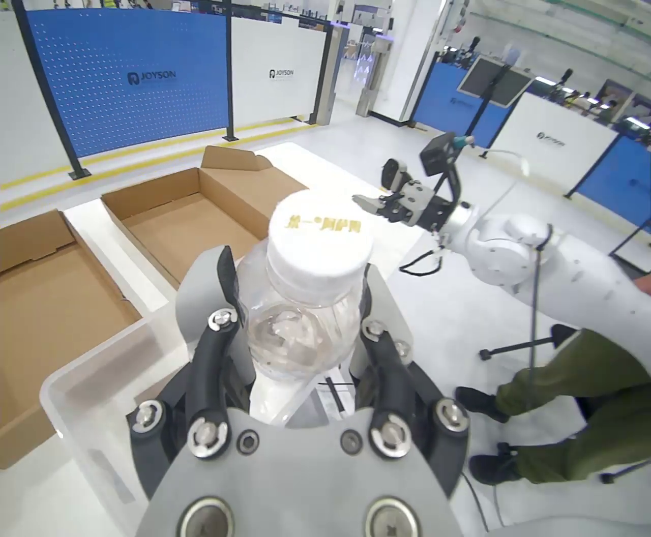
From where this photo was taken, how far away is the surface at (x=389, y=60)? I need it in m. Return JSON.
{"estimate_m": 3.75}

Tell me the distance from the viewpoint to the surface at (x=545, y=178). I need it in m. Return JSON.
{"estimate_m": 3.51}

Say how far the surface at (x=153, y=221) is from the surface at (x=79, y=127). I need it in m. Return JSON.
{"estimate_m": 2.03}

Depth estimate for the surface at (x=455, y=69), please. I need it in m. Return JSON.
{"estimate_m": 3.57}

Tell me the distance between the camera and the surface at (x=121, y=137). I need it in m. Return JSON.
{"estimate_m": 1.94}

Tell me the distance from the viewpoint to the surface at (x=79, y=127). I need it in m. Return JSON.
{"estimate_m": 1.66}

